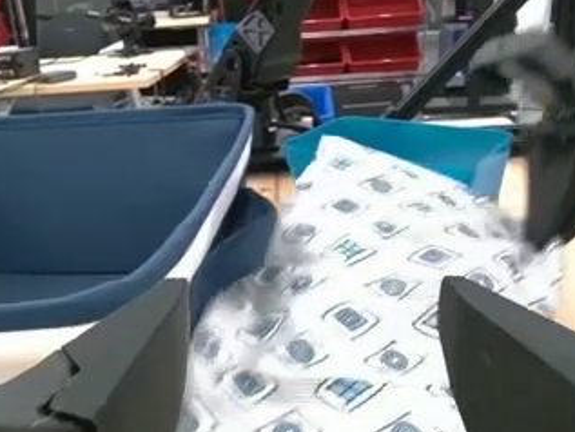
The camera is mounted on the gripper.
| pixel <300, 140> depth estimate | 58 centimeters. |
| farther object (pixel <272, 2> | pixel <127, 356>) | Pixel <272, 2>. |
| range to pixel <503, 155> | 53 centimeters. |
| pixel <272, 2> → pixel <124, 11> length | 194 centimeters. |
| lens-to-pixel <124, 11> distance | 233 centimeters. |
